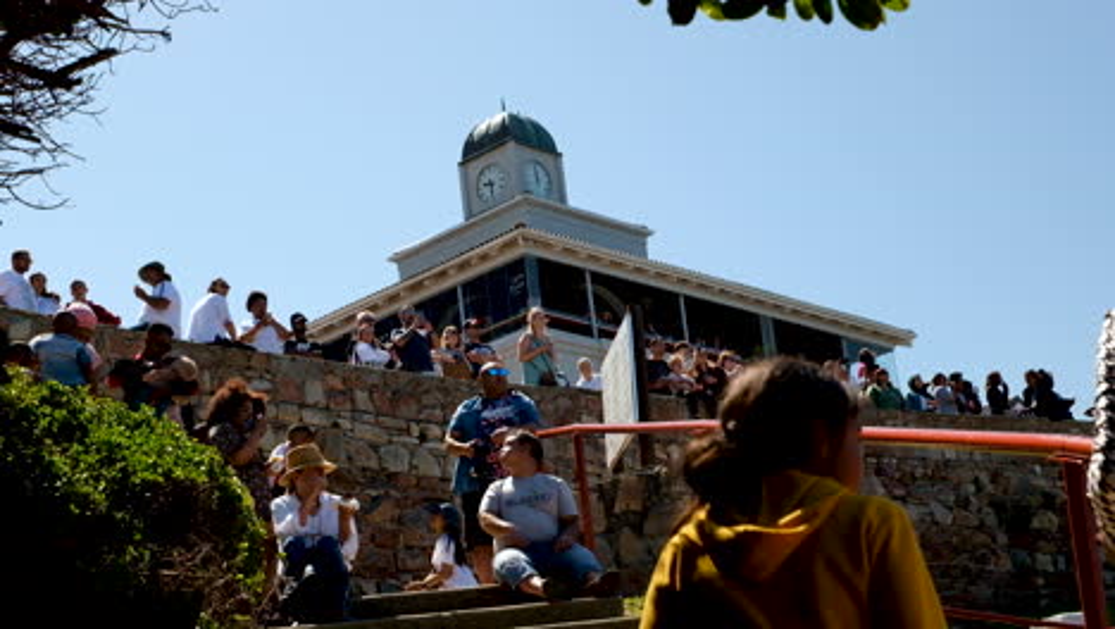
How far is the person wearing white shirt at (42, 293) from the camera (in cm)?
1601.6
